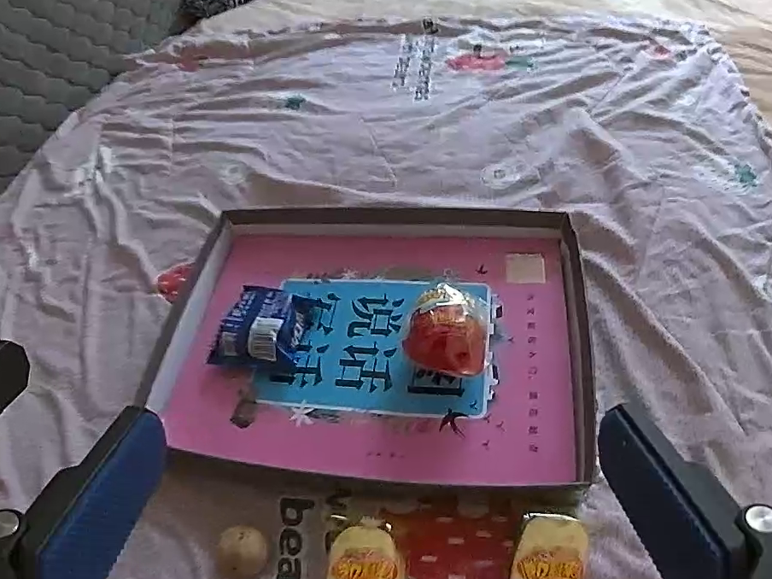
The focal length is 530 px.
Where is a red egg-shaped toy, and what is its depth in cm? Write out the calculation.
Position in the image: (448, 336)
Edges: (439, 373), (458, 290)
Size in pixels = sqrt((458 - 439)^2 + (373 - 290)^2) = 85 px
Real size ≈ 5.5 cm
Depth = focal length * real size / size in pixels = 530 * 5.5 / 85 = 34.3 cm
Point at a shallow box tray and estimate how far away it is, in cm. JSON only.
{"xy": [581, 344], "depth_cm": 34.0}
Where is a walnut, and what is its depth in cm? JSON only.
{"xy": [242, 550], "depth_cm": 26.7}
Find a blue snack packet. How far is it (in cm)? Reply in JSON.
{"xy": [257, 326], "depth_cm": 37.0}
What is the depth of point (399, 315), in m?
0.395
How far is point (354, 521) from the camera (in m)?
0.292
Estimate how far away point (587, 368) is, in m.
0.319
